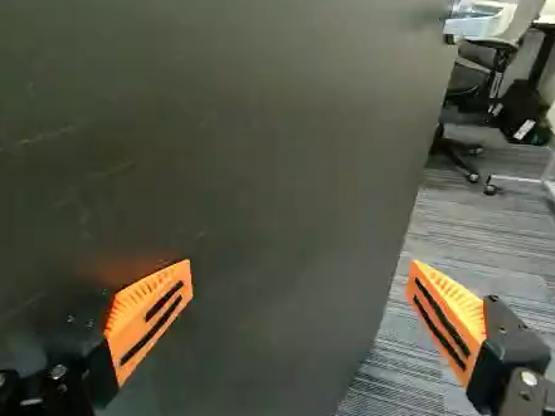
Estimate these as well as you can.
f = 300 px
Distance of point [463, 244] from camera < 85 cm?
No.
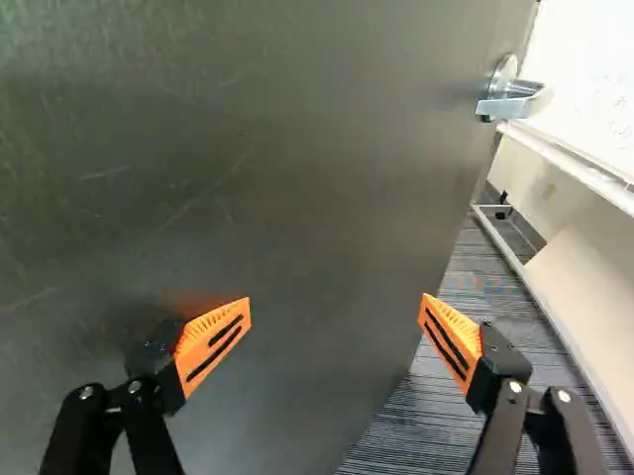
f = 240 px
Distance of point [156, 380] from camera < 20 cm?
Yes.
